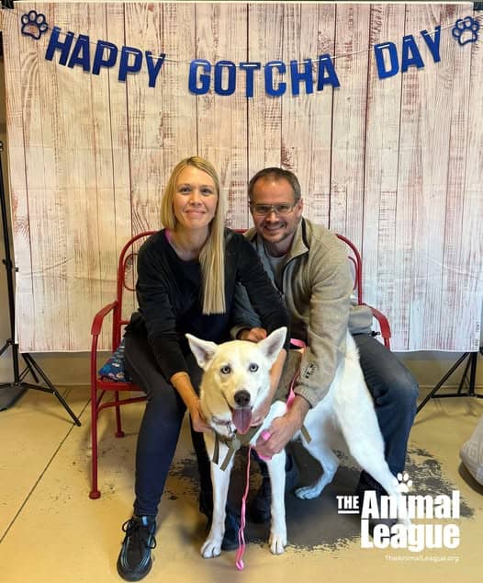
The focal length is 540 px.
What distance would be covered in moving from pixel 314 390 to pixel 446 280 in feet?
4.47

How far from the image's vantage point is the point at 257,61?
2594 mm

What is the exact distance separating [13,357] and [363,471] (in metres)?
2.05

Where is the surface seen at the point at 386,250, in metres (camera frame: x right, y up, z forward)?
(0.74, 0.21, 2.78)

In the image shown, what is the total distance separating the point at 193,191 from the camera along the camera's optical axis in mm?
1865

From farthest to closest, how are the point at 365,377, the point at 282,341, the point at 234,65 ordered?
the point at 234,65 → the point at 365,377 → the point at 282,341

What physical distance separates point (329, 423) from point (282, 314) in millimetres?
421

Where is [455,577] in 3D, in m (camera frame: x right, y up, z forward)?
(0.68, -0.91, 1.71)

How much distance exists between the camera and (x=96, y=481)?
2.17m

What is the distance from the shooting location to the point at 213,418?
1.67m

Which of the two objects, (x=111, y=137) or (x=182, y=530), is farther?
(x=111, y=137)

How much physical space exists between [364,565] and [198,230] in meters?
1.25

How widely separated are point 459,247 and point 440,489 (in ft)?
4.02

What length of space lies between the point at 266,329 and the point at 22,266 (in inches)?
58.4

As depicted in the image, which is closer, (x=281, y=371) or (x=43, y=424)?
(x=281, y=371)

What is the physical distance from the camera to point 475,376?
9.96 ft

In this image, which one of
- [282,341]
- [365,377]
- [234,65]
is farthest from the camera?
[234,65]

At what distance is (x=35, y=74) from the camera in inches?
102

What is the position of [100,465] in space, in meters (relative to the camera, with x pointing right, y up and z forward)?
(-0.63, -0.77, 2.40)

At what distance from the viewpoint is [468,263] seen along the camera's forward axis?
2.79 metres

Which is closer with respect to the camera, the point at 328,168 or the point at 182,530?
the point at 182,530

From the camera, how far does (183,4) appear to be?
2541mm

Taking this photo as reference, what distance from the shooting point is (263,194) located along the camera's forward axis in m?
1.91
